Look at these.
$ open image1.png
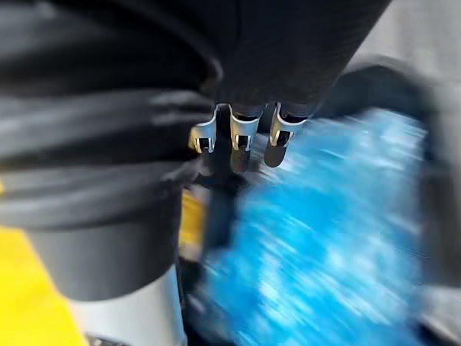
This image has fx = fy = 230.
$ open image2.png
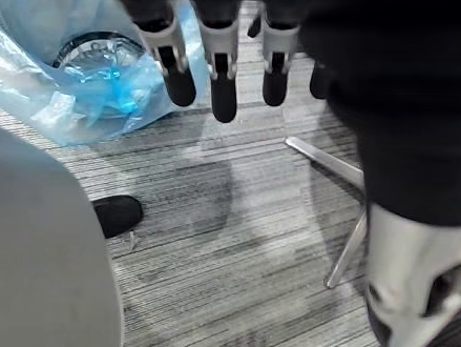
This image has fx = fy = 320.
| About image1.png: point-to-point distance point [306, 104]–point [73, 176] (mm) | 81 |
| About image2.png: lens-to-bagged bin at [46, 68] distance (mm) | 283 |
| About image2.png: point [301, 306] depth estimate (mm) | 633 |
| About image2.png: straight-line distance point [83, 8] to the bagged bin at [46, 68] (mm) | 254 |
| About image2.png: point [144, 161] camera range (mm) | 575 |
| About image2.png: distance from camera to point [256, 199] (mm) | 632 |
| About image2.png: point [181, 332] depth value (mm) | 564 |
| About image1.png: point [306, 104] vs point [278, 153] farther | point [278, 153] |
